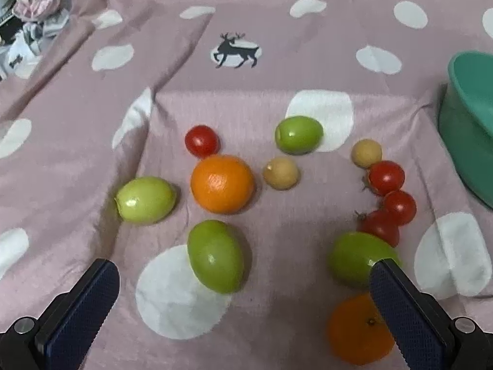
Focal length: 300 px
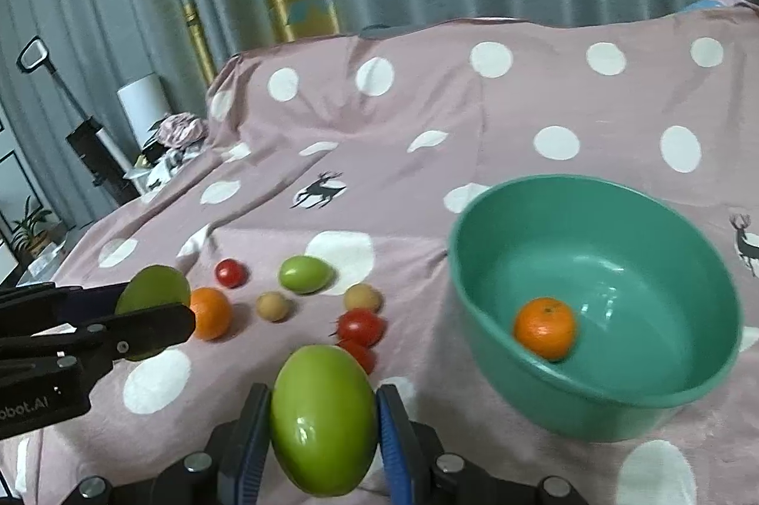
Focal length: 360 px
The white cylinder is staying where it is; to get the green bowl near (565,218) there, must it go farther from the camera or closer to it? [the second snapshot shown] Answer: Farther
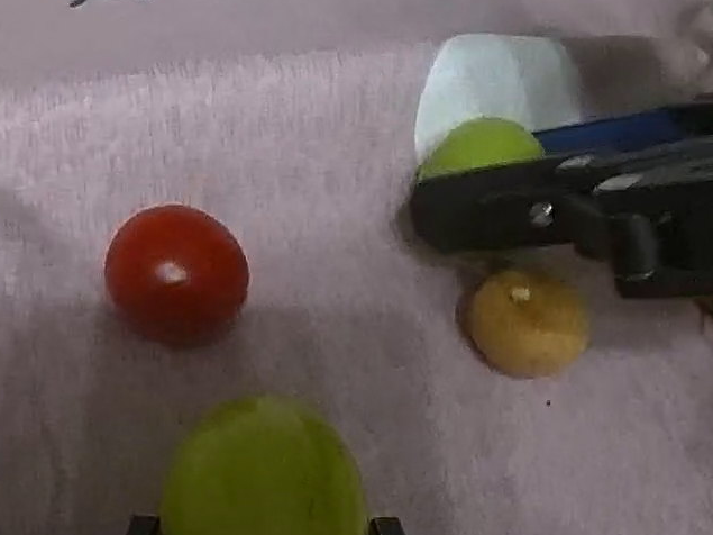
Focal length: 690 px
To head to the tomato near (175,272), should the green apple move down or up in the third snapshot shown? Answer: Up
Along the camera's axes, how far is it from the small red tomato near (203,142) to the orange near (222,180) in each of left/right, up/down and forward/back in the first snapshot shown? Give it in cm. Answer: 2.1 centimetres to the right, then 3.1 centimetres down, then 5.3 centimetres back
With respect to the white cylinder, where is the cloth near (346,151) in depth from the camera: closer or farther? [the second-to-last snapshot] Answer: Closer
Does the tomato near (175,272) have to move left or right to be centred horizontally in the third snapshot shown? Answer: Right
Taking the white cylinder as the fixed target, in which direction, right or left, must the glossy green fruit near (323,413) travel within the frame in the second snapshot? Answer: Left
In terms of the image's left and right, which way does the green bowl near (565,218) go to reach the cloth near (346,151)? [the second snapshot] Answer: Left
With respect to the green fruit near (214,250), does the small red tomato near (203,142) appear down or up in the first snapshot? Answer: Up
